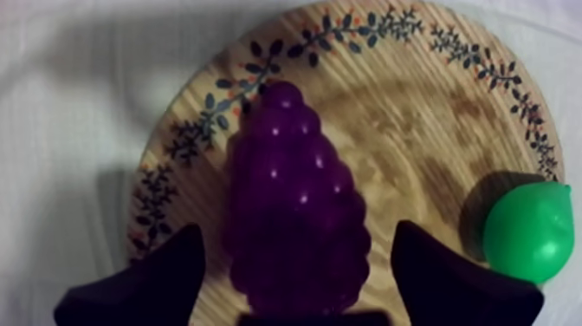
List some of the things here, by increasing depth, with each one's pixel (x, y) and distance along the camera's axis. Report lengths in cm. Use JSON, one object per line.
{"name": "purple toy grapes", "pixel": [298, 242], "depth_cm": 13.8}
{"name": "green toy fruit", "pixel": [528, 234], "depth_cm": 16.1}
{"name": "wooden plate", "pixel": [432, 118], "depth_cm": 19.1}

